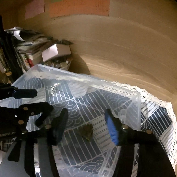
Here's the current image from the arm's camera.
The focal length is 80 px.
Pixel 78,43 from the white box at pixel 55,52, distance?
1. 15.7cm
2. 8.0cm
2
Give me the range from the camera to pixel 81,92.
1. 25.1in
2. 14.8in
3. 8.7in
3
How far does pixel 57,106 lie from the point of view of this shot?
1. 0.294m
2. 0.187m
2
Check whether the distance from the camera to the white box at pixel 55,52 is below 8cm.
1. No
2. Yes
1
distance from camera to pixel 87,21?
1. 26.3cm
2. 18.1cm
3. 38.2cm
2
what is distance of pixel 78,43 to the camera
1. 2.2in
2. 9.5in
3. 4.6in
2
